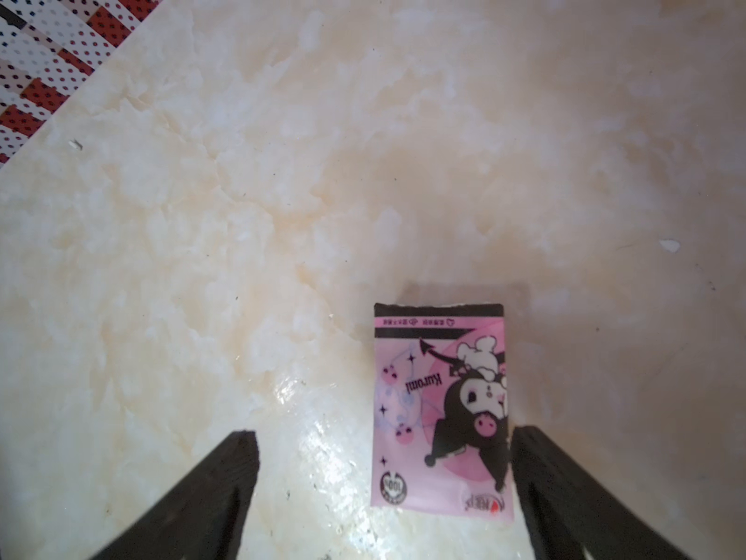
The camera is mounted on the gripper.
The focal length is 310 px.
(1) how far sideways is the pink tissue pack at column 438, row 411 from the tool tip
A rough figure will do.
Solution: right: 2 centimetres
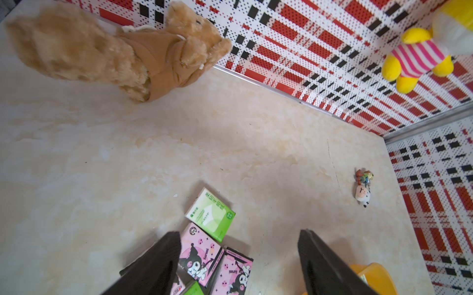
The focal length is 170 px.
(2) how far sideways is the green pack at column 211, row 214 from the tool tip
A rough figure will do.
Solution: left: 5 centimetres
